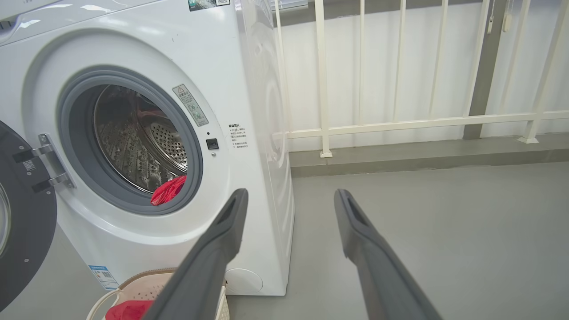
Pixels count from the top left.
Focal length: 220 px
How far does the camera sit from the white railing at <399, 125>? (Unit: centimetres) 126.7 cm
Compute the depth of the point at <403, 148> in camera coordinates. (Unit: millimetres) 1355 mm
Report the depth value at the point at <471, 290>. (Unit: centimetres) 56.2 cm
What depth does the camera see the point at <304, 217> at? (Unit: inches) 38.1 in
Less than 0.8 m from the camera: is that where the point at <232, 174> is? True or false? true
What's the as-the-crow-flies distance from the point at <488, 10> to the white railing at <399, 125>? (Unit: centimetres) 70.3 cm
